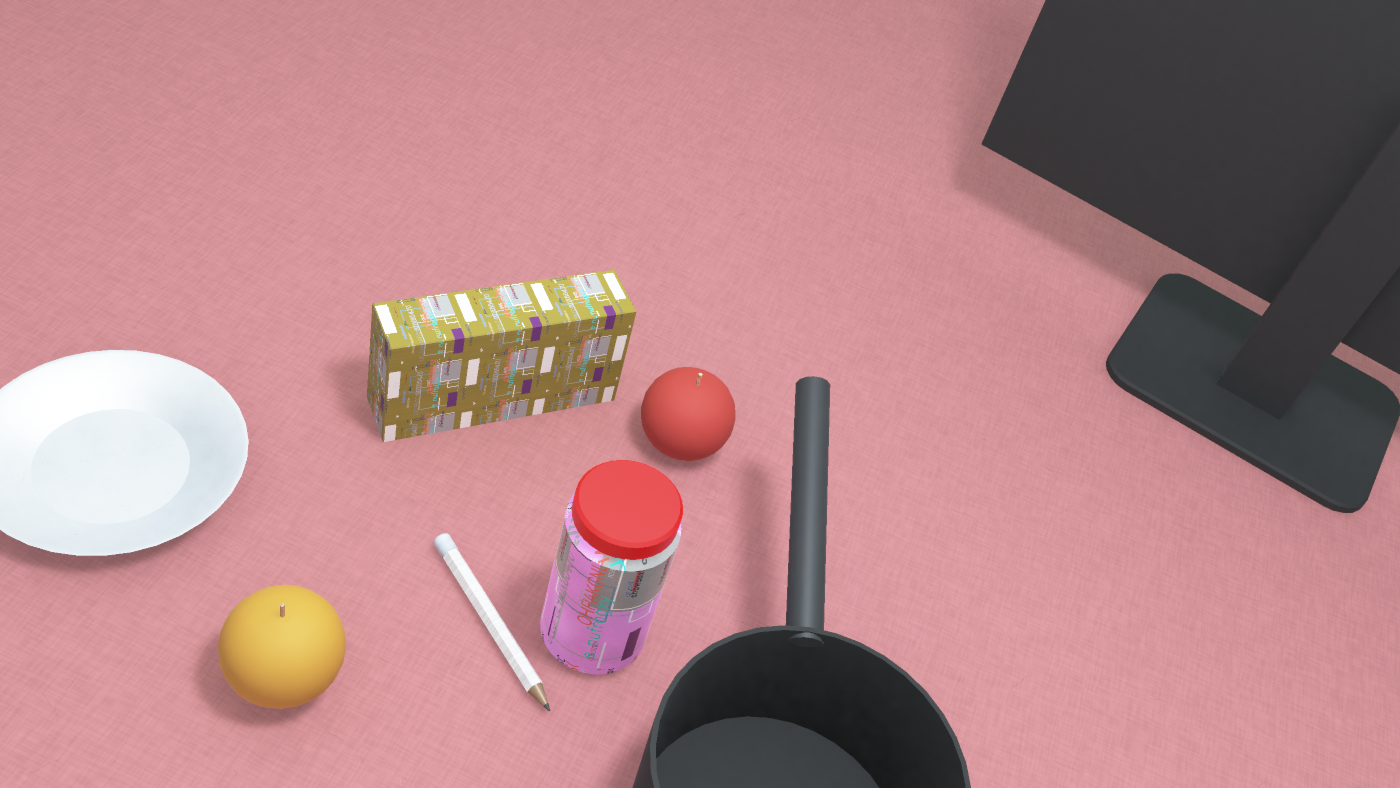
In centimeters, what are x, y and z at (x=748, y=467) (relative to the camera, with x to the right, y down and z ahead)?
(3.4, 5.1, 97.6)

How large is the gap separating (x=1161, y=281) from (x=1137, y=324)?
69mm

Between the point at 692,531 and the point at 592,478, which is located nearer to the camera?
the point at 592,478

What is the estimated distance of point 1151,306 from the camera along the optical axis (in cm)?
117.6

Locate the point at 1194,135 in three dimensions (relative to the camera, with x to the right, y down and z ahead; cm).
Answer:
(36.8, -19.2, 105.0)

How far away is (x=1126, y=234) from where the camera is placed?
1.254 metres

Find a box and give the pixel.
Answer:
[496, 353]

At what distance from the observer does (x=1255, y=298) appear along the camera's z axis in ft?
4.037

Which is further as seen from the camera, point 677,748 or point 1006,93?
point 1006,93

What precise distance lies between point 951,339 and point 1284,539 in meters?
0.286

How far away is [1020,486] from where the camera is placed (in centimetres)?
101.9

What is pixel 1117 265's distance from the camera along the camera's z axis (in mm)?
1220

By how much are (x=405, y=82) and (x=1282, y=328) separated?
0.727 meters

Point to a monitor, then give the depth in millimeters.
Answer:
(1246,196), 1054 millimeters

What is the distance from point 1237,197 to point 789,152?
37.2 cm

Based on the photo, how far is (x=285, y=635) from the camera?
748mm

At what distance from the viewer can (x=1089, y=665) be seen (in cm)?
92.4

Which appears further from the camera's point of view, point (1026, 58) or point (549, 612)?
point (1026, 58)

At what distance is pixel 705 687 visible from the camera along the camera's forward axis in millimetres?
790
